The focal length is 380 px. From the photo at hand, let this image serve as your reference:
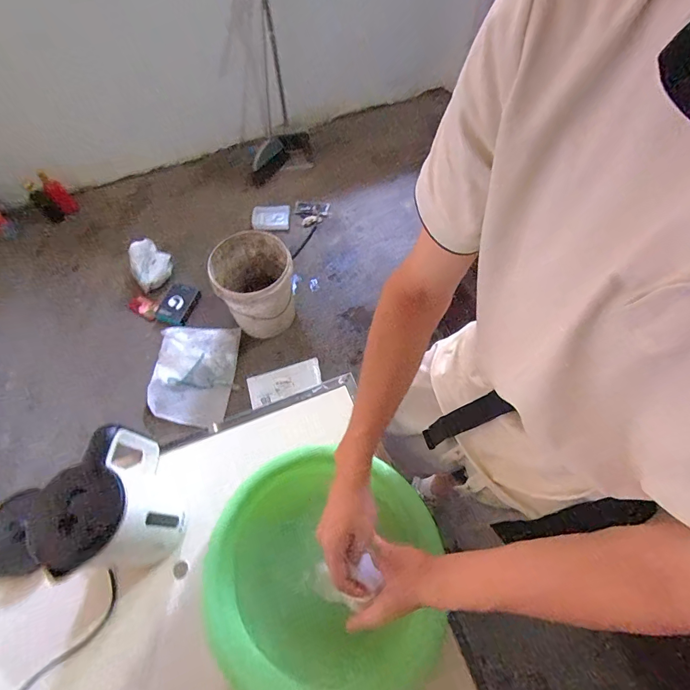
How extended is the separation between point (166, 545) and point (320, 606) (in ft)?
0.855

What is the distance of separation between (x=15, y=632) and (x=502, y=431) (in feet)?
2.467

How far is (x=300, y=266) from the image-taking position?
55.74 inches

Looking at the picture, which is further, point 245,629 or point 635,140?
point 245,629

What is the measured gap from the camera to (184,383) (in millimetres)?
1225

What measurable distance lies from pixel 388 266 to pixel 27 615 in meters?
1.304

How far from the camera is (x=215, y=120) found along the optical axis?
120.4cm

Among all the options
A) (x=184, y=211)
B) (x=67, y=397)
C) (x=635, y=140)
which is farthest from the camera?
(x=184, y=211)

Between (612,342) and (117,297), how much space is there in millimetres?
1401

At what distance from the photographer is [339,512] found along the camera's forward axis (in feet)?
1.454

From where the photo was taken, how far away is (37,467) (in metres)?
1.210

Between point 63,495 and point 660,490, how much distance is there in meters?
0.631

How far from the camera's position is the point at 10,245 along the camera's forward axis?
1283 millimetres

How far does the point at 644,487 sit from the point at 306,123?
155.9 cm

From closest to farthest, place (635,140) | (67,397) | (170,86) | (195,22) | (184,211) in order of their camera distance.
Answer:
1. (635,140)
2. (195,22)
3. (170,86)
4. (67,397)
5. (184,211)

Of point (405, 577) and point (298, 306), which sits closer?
point (405, 577)

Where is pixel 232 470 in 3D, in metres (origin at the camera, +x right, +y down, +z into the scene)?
(-0.209, 0.229, 0.698)

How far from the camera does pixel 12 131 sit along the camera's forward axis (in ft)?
3.193

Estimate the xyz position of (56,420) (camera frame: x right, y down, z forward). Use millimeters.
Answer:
(-979, 256, 1245)

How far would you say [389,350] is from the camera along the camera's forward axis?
0.439m

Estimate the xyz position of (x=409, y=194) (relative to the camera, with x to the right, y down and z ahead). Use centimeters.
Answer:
(25.0, -59.6, 148.7)

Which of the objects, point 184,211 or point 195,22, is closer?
point 195,22

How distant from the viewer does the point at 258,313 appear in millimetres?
1182
